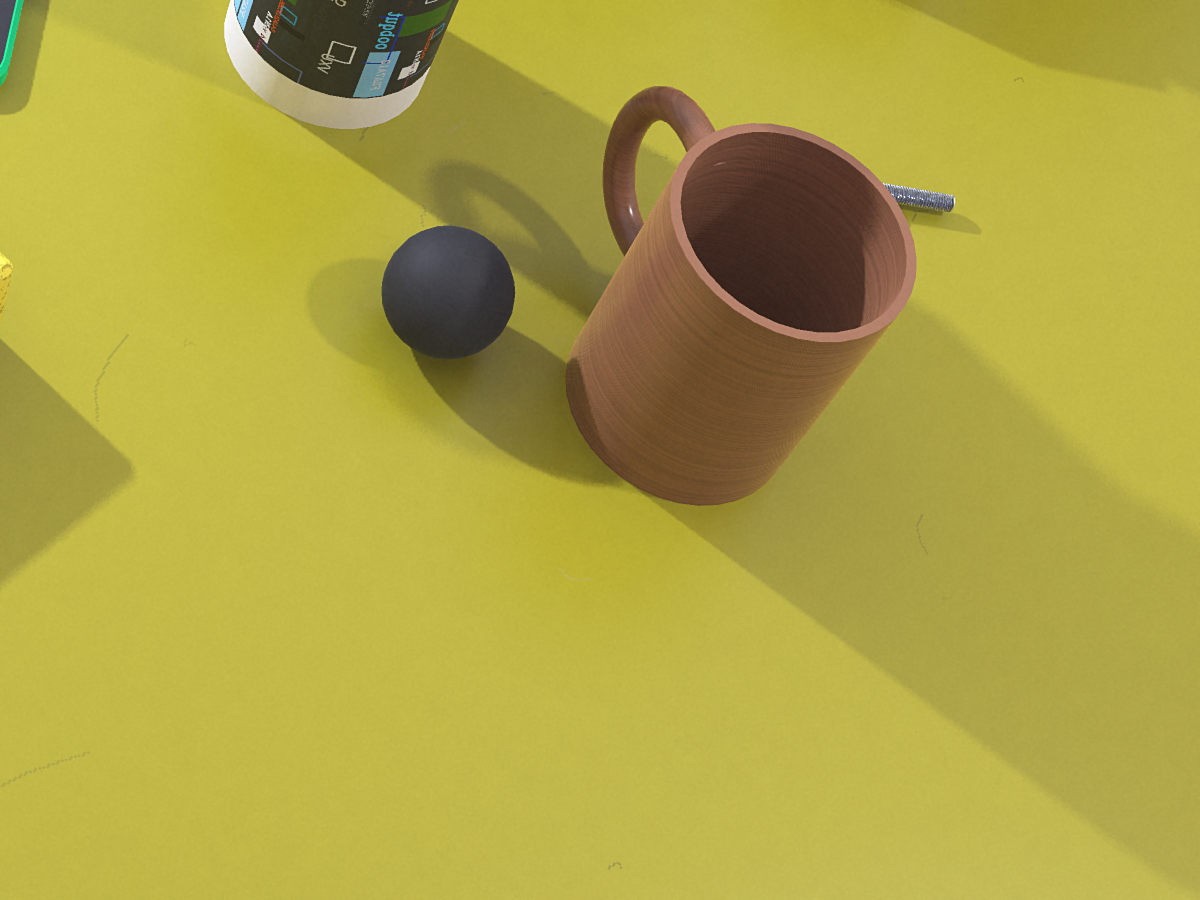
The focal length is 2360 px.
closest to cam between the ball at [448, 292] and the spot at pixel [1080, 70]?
ball at [448, 292]
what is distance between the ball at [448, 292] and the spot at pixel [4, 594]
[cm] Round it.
15
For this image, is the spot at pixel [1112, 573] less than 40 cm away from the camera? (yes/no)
no
